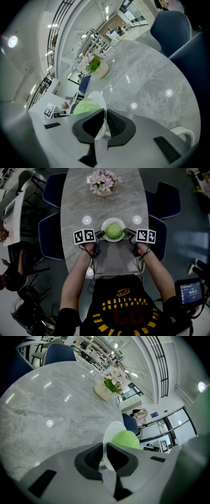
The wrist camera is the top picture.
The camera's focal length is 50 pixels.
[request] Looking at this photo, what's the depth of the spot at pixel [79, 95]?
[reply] around 1.28 meters
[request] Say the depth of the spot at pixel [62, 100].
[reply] around 2.07 meters
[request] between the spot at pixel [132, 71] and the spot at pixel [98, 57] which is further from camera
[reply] the spot at pixel [98, 57]
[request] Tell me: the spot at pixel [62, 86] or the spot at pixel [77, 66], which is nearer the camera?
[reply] the spot at pixel [77, 66]
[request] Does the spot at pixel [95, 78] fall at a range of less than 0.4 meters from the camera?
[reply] no
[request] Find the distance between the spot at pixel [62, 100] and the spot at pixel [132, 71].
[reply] around 3.13 meters
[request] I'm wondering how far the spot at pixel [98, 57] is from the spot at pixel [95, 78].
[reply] around 0.26 meters
